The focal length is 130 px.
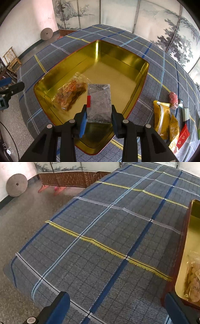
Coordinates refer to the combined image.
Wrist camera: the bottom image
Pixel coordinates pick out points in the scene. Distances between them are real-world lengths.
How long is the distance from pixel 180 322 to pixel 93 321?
0.412 ft

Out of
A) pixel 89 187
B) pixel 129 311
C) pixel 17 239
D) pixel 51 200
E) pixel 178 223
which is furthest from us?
pixel 51 200

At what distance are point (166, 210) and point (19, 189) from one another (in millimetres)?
2688

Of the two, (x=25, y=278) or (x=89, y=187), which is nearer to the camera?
(x=25, y=278)

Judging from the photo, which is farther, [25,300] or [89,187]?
[25,300]

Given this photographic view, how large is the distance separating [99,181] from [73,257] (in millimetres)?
297

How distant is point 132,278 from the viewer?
0.617 feet

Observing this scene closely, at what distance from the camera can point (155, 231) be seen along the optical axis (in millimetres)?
240

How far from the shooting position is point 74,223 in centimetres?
28.7

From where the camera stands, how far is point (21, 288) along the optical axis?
203mm

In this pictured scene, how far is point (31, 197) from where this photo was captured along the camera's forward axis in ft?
6.221

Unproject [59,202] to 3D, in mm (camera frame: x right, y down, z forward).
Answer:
(-521, -515, 1566)

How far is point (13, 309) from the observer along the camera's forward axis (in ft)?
2.460

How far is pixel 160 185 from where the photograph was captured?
1.173ft

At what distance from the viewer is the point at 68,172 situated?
4.774 ft

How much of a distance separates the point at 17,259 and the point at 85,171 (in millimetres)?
1375

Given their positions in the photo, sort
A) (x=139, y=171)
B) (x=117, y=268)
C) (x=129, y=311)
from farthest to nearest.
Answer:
(x=139, y=171), (x=117, y=268), (x=129, y=311)

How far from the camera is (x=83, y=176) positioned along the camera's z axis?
1405 millimetres

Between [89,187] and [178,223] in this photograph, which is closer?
[178,223]

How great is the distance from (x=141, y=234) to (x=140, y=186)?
205 millimetres

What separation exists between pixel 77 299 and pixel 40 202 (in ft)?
6.095

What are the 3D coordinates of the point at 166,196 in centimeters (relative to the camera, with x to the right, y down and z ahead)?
(18.0, -13.9, 31.9)

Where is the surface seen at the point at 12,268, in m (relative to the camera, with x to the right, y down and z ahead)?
(-0.195, 0.049, 0.237)
